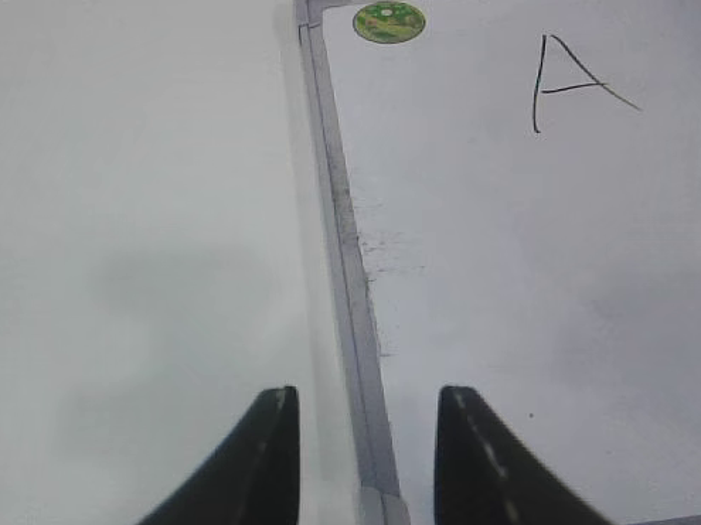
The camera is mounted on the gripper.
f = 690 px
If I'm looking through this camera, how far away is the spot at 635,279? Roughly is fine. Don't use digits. thirty-seven centimetres
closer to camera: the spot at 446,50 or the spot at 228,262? the spot at 228,262
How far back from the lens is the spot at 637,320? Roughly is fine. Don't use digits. thirty-six centimetres
